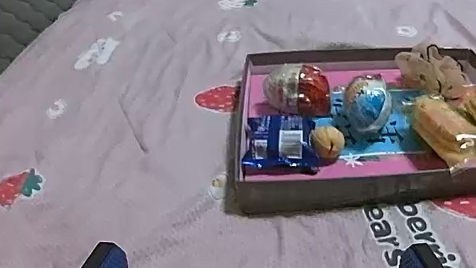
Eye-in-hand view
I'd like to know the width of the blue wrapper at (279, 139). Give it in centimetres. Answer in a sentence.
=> The blue wrapper at (279, 139) is approximately 5.9 cm in width.
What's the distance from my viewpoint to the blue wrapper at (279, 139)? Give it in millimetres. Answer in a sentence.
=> The z-distance from the camera to the blue wrapper at (279, 139) is 387 mm.
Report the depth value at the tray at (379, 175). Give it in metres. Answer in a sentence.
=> Looking through the camera, the tray at (379, 175) is about 0.337 m away.
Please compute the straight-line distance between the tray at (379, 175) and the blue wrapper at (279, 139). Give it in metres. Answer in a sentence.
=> Taking depth into account, the tray at (379, 175) and the blue wrapper at (279, 139) are 0.101 m apart.
